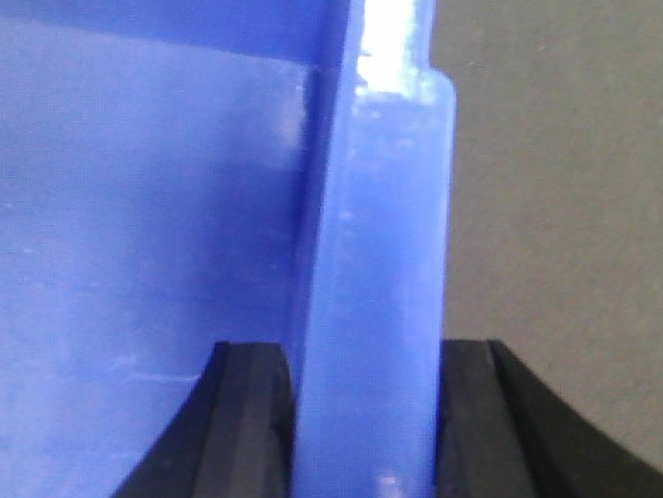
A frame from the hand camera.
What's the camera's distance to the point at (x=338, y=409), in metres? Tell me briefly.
The point at (x=338, y=409) appears at a camera distance of 0.102 metres.
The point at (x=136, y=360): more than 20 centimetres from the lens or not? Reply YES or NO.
YES
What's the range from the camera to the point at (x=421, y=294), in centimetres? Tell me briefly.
The point at (x=421, y=294) sits 10.8 centimetres from the camera.
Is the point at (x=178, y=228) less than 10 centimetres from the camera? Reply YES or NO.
NO
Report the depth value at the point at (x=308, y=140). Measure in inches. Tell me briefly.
The point at (x=308, y=140) sits 11.3 inches from the camera.
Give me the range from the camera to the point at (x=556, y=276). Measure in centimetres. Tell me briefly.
The estimated depth of the point at (x=556, y=276) from the camera is 41.9 centimetres.
